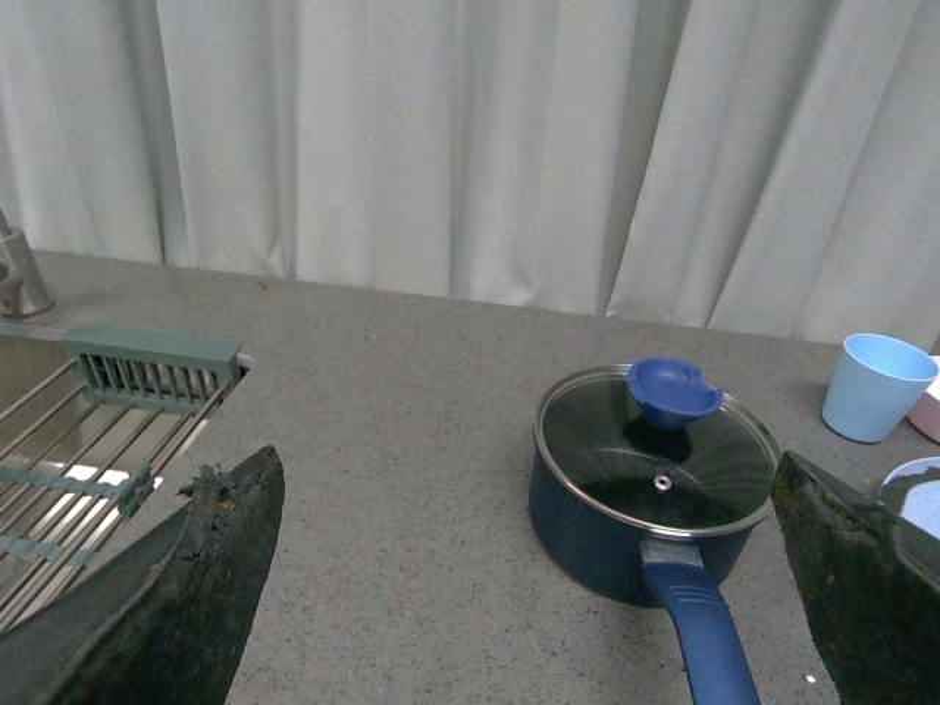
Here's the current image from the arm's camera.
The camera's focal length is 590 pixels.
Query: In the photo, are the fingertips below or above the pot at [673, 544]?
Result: above
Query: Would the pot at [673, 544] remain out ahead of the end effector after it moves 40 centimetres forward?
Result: no
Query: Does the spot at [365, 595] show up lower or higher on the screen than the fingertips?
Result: lower
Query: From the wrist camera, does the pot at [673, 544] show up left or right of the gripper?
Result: right
